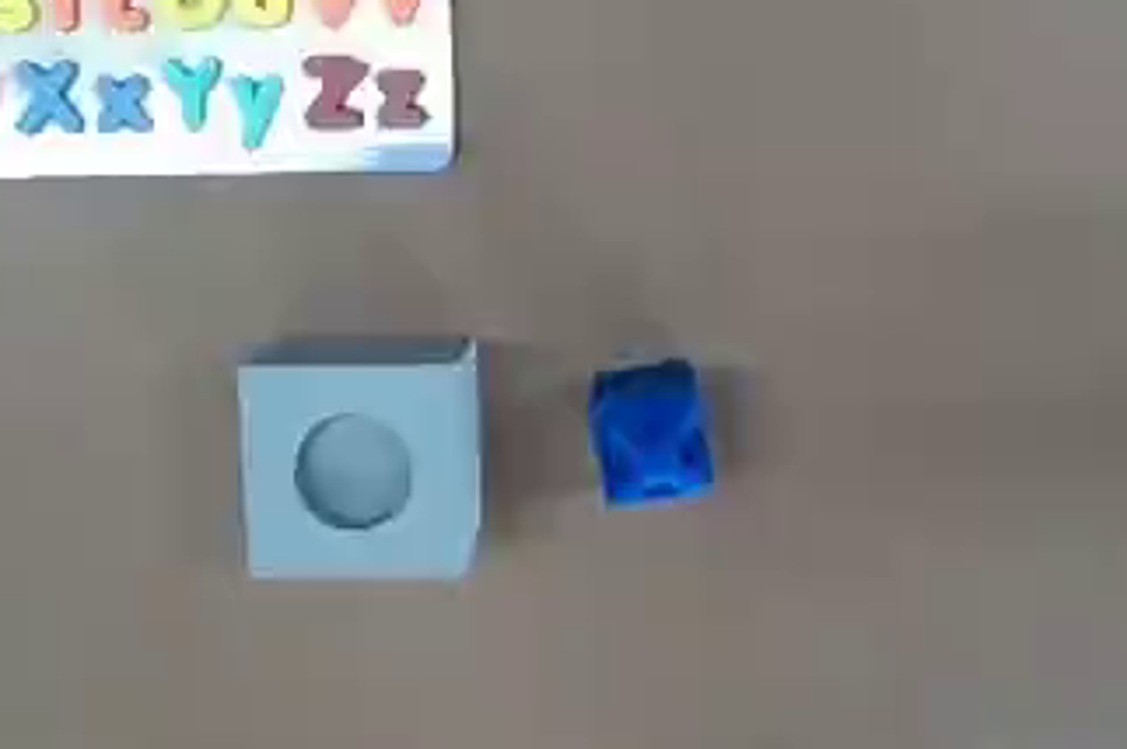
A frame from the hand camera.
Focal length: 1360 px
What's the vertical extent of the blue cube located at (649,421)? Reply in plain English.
It's 8.6 cm tall.
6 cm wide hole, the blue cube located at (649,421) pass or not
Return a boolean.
True
